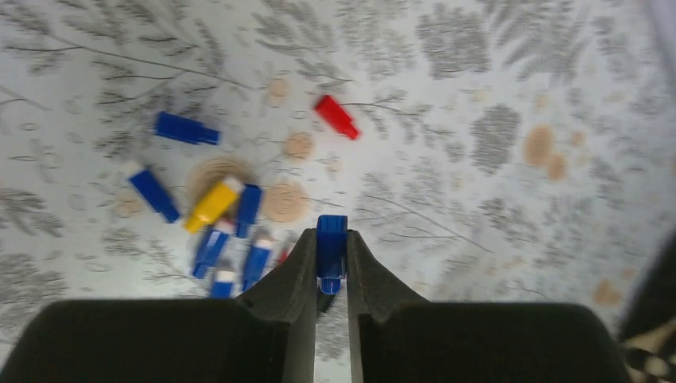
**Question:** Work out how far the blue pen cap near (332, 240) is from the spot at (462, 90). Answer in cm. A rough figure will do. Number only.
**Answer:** 20

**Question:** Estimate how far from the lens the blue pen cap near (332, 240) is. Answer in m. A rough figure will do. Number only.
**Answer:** 0.13

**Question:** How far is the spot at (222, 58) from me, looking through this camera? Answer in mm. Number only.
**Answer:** 193

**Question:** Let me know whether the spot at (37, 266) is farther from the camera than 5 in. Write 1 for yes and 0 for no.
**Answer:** 1

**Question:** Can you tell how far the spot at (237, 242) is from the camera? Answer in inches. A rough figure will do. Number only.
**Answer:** 9

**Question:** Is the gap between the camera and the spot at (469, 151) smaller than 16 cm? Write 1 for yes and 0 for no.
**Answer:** 0

